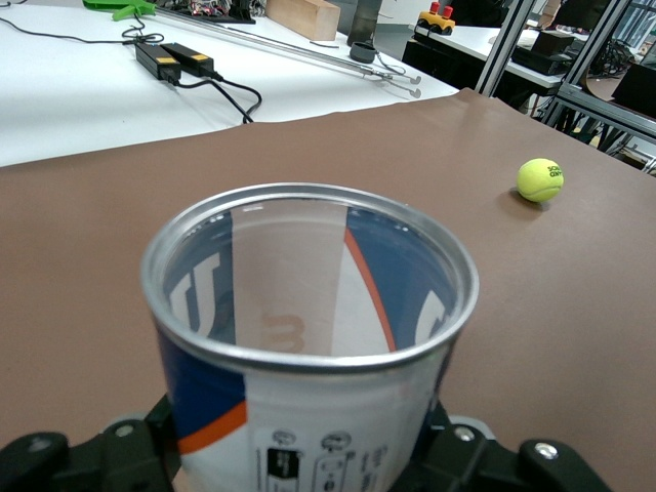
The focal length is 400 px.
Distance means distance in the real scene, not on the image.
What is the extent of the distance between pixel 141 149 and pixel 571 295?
1.847 feet

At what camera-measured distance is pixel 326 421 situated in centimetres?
8.7

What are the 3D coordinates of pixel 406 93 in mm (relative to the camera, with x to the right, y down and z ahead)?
(177, -370, 935)

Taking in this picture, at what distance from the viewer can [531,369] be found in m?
0.367

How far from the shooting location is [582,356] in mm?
393

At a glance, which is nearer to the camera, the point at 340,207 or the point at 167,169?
the point at 340,207

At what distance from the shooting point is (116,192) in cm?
43.9

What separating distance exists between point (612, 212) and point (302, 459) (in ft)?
2.447

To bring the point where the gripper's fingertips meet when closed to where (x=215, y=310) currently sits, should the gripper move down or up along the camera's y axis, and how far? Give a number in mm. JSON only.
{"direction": "up", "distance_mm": 40}

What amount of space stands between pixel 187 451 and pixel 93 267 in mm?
303

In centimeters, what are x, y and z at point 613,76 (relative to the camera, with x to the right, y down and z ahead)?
(121.3, -74.8, 169.3)

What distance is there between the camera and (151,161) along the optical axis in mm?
499

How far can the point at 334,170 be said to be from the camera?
22.55 inches

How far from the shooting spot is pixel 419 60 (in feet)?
5.812

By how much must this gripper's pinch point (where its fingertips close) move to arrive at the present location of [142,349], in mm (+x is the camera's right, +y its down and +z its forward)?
(-134, 14, 139)

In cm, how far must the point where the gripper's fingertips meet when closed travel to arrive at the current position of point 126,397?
17.6

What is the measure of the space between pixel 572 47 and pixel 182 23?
152.5 cm

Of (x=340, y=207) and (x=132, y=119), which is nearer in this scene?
(x=340, y=207)

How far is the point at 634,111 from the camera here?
4.259 ft

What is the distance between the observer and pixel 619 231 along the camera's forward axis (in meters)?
0.613

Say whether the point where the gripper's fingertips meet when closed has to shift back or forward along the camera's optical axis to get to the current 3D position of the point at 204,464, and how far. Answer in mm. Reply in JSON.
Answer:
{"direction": "back", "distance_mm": 61}

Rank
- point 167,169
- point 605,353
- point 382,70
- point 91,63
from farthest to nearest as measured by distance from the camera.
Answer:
point 382,70
point 91,63
point 167,169
point 605,353

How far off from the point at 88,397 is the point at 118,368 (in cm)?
2.6

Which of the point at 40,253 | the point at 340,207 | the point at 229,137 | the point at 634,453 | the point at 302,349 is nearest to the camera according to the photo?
the point at 340,207

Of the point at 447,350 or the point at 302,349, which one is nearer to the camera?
the point at 447,350

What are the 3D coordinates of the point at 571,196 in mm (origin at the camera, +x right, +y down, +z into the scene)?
(410, -92, 673)

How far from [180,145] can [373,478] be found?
53.0cm
